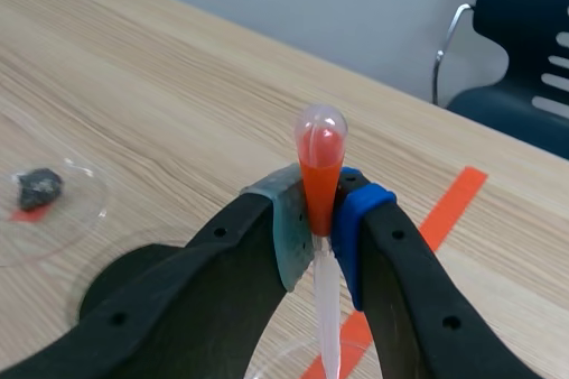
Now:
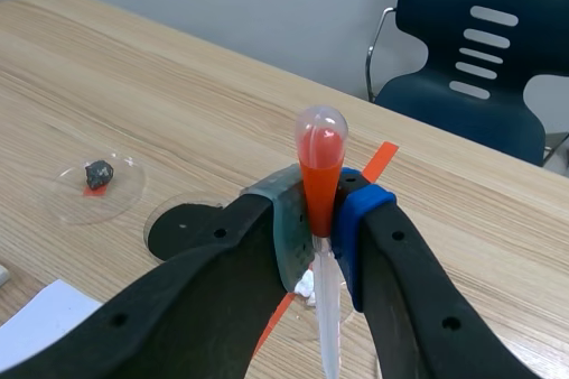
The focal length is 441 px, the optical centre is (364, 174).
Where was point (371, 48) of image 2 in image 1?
[440, 53]
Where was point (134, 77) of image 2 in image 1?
[134, 61]
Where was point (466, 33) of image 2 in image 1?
[560, 37]
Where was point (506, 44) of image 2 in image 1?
out of view
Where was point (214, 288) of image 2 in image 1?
on the gripper
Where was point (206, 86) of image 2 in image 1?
[223, 77]
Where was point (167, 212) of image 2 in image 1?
[124, 255]
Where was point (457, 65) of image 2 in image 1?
[544, 78]
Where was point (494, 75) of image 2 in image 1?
out of view
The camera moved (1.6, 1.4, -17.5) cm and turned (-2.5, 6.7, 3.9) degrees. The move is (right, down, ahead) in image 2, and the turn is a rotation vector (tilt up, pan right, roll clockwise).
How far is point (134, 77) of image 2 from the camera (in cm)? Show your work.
Match in image 1: (134, 61)
Lens distortion: small
Without the rotation = (134, 61) rotated by (2.5, -6.7, -3.9) degrees = (52, 50)
Disparity in x = 52 - 134 = -82 px
Pixels from centre = 52 - 364 = -312 px
Depth = (focal length * move right - pixels from centre * move ahead) / disparity = (441 * 1.6 - (-312) * (-17.5)) / (-82) = (705.6 - 5460) / (-82) = -4754.4 / (-82) = 58.0 cm
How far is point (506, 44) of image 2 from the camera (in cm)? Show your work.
Match in image 1: out of view, so can't triangulate
Depth ~ 102.5 cm
